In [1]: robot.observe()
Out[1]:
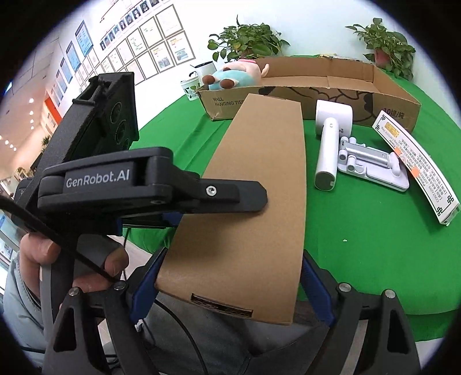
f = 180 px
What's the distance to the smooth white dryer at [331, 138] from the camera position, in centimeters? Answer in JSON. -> {"answer_cm": 19.4}
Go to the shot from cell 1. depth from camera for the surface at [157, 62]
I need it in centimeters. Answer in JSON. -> {"answer_cm": 124.5}
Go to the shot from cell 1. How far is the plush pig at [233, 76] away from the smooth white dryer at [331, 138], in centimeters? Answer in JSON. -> {"answer_cm": 22.8}
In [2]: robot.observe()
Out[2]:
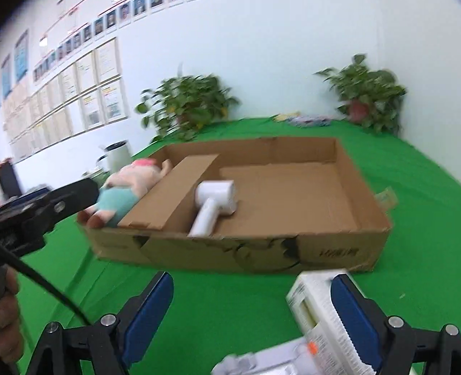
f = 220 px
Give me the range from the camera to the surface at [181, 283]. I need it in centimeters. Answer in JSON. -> {"answer_cm": 27.2}
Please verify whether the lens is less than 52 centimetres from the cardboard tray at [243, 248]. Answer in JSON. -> {"answer": true}
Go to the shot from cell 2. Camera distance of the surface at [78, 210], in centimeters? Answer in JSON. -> {"answer_cm": 12.5}
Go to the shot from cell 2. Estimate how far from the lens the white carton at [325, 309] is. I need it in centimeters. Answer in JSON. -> {"answer_cm": 16.1}
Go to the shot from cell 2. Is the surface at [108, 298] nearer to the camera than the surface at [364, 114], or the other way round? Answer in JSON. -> {"answer": "surface at [108, 298]"}
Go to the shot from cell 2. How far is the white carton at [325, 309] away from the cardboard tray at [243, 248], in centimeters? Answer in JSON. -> {"answer_cm": 11.0}
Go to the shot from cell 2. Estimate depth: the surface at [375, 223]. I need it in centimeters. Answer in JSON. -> {"answer_cm": 23.7}
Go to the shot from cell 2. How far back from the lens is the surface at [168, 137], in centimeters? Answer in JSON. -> {"answer_cm": 108.5}
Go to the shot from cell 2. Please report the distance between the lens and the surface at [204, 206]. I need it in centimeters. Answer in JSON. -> {"answer_cm": 35.8}
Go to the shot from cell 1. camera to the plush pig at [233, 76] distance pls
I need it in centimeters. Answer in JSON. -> {"answer_cm": 29.0}
